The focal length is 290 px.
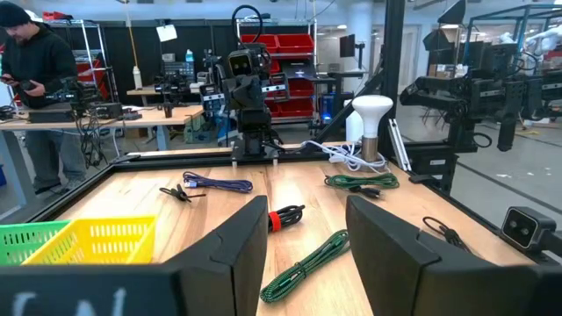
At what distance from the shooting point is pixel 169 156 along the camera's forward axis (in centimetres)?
79.5

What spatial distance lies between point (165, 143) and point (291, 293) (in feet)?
6.62

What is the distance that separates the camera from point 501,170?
313.3 centimetres

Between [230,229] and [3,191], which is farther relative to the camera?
[3,191]

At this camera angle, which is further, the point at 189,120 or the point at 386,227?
the point at 189,120

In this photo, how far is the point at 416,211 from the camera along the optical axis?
502 mm

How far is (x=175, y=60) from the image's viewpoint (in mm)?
4430

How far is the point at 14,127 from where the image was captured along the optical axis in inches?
71.61

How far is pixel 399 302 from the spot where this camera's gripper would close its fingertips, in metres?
0.05

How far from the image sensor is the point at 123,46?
431.7 cm

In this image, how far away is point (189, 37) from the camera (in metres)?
4.42

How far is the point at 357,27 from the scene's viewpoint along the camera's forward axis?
439.4 cm

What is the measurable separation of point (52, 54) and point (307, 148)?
2.30 meters

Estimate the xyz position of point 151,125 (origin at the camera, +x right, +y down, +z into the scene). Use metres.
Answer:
(-0.841, -0.228, 1.807)

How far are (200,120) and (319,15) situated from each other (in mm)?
3247

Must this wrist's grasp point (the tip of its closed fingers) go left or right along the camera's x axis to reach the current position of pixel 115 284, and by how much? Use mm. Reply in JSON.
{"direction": "left", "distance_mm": 31}

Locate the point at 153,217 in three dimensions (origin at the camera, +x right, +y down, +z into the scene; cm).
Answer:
(-18.0, 7.8, 39.2)

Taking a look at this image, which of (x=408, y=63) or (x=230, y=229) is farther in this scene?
(x=408, y=63)

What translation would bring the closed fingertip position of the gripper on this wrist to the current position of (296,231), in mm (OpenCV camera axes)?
(11, 93, 342)

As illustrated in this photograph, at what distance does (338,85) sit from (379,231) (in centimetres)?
362.6

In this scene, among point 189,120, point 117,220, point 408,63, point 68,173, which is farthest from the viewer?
point 408,63

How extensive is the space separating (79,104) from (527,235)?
7.870 feet

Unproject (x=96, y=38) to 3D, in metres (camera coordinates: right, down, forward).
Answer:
(-2.826, -1.852, 4.249)

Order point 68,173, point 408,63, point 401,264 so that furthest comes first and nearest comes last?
point 408,63, point 68,173, point 401,264

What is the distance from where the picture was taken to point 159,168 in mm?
742

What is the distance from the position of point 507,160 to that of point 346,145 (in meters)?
3.72

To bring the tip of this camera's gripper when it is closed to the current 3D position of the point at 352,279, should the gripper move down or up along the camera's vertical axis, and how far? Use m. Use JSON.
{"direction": "down", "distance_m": 0.126}
